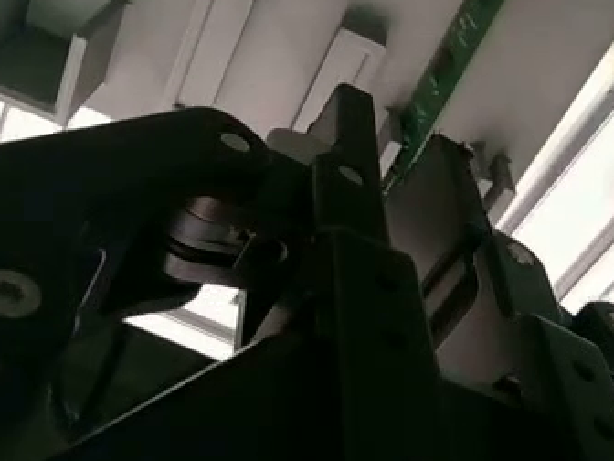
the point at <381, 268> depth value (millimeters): 95
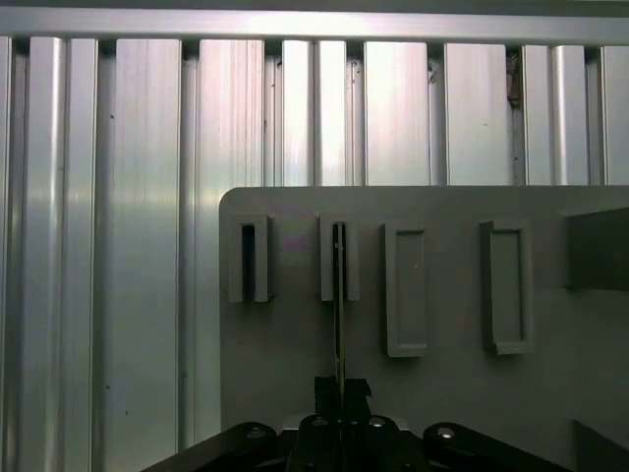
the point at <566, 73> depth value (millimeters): 192
